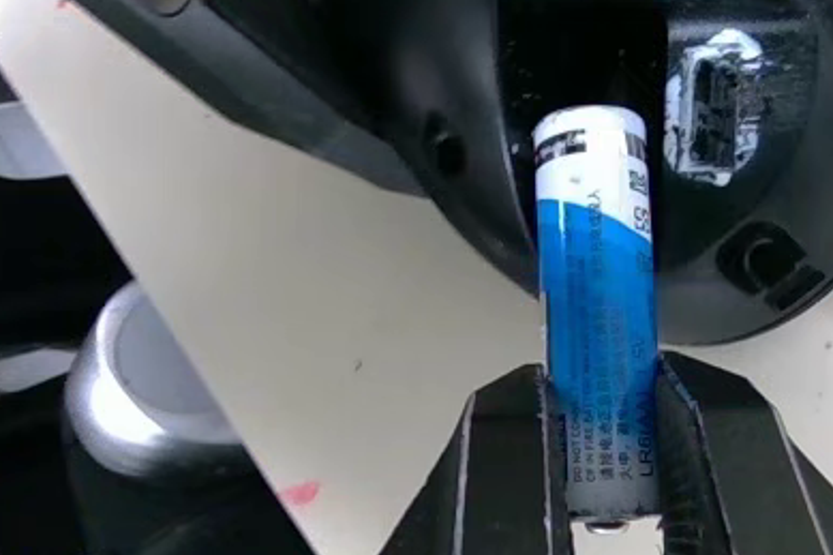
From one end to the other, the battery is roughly 5 centimeters.
